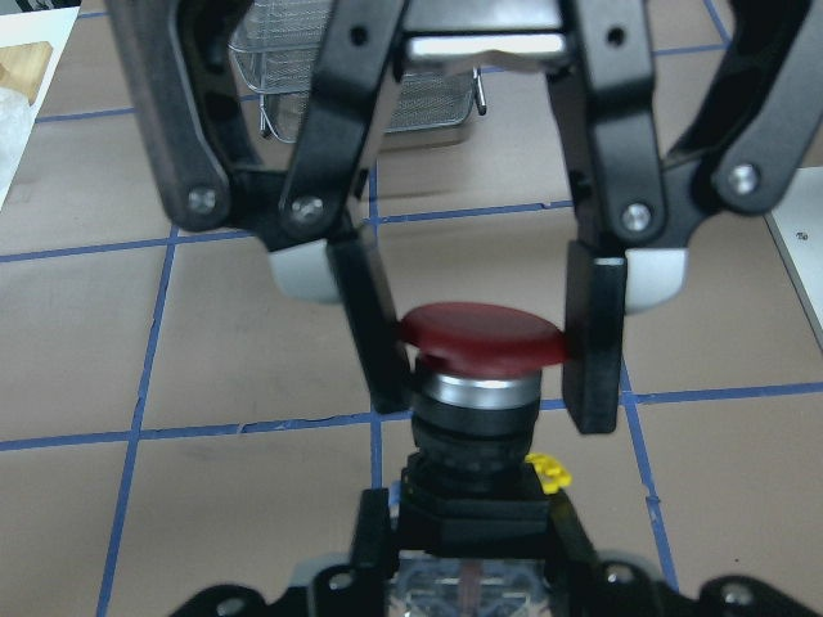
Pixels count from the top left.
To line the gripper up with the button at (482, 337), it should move 0.2 cm right and 5.5 cm up.
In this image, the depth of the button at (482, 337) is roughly 12.9 cm.
